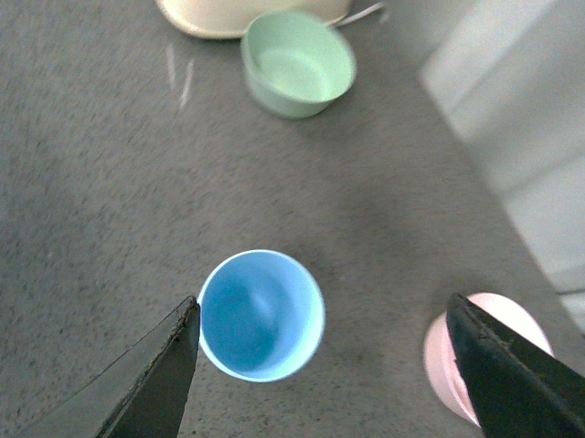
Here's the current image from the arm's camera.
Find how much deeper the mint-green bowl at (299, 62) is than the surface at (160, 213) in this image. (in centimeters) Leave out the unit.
10.7
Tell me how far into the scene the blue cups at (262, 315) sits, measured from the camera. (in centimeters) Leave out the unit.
30.4
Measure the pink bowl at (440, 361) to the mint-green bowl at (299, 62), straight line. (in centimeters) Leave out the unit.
35.0
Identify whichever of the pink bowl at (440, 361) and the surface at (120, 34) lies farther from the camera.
surface at (120, 34)
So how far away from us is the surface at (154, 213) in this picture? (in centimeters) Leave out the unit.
31.6
